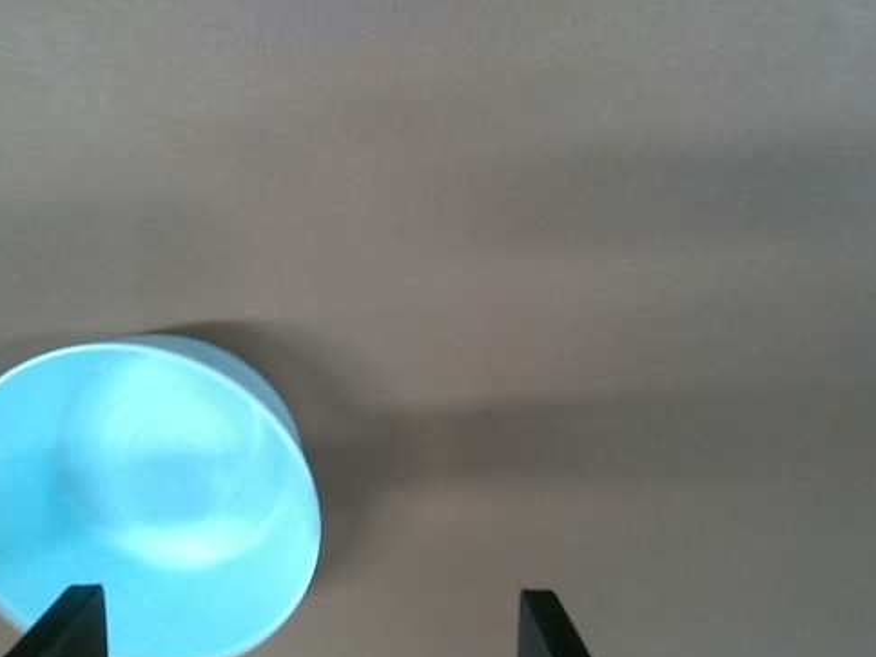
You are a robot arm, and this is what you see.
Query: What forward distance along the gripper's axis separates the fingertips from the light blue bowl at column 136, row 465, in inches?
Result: ~3.9 in
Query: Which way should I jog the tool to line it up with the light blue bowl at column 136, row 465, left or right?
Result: left
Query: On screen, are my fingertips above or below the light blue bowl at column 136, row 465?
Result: below
